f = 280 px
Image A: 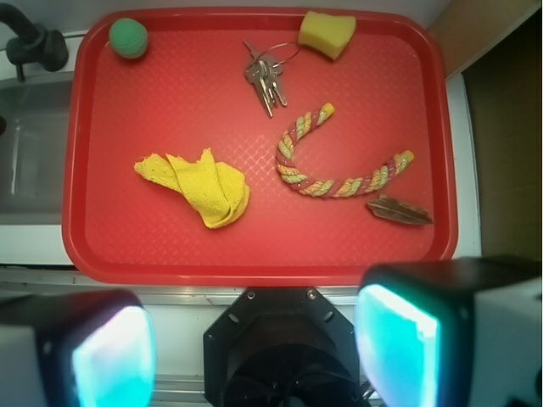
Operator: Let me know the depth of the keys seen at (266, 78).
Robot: 30.4 cm
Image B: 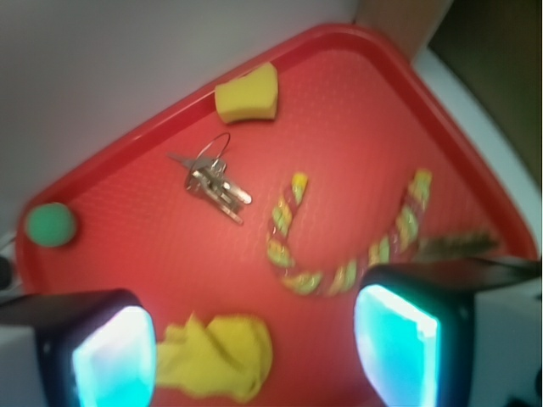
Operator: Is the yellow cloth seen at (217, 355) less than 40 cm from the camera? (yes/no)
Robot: yes
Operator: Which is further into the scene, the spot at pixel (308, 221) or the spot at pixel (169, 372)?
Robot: the spot at pixel (308, 221)
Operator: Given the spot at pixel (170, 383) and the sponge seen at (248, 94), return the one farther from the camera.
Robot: the sponge seen at (248, 94)
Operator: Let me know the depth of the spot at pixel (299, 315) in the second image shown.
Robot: 22.3 cm
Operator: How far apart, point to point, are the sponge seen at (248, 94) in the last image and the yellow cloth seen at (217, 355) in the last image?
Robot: 20.0 cm
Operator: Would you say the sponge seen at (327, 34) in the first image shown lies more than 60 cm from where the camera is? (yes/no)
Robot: no
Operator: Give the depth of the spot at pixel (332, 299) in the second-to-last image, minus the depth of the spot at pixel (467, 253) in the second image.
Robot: 8.5 cm
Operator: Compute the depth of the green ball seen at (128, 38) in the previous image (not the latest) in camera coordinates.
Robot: 28.7 cm
